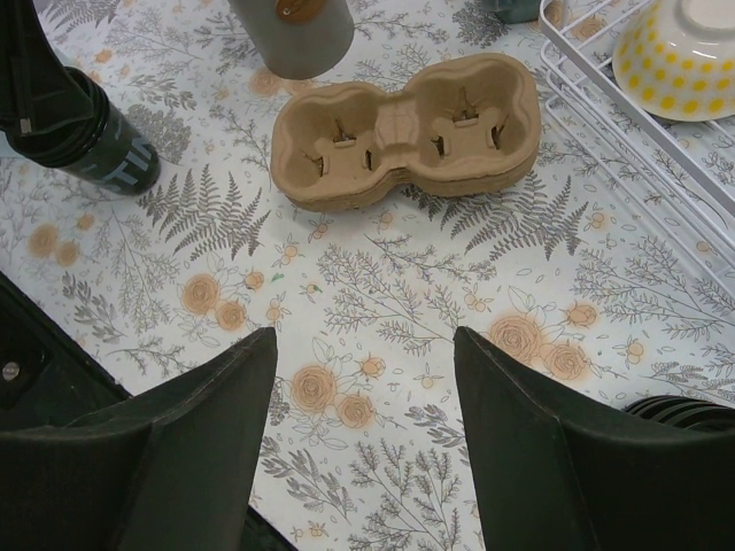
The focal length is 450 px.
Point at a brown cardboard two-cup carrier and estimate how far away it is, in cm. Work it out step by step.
Location: (457, 132)
Endpoints: (273, 152), (539, 115)
Apparent span = √((539 − 273)² + (152 − 115)²) = 269 px
Physical span ≈ 21.2 cm
Depth = focal length × physical span ÷ apparent span = 450 × 21.2 ÷ 269 = 35.5 cm
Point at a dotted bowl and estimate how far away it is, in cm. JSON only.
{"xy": [674, 52], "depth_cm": 33.1}
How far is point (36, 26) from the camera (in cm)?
29.1
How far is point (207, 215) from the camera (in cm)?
45.7
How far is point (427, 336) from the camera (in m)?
0.378
